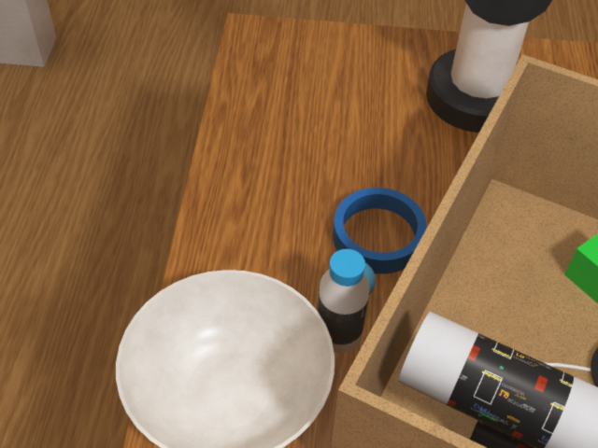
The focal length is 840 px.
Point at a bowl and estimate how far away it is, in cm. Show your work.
Location: (225, 363)
Edge pixels: (117, 358), (334, 358)
Apparent size = 334 - 117 = 217 px
Actual size ≈ 18.5 cm
Depth = focal length · actual size / apparent size = 840 · 18.5 / 217 = 71.6 cm
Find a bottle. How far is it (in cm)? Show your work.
Location: (344, 299)
Edge pixels: (319, 298), (366, 303)
Apparent size = √((366 - 319)² + (303 - 298)²) = 47 px
Actual size ≈ 4.2 cm
Depth = focal length · actual size / apparent size = 840 · 4.2 / 47 = 75.1 cm
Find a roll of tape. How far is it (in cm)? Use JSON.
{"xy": [388, 203], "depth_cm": 88.8}
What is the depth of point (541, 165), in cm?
87.5
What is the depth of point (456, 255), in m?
0.858
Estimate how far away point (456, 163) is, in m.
0.940
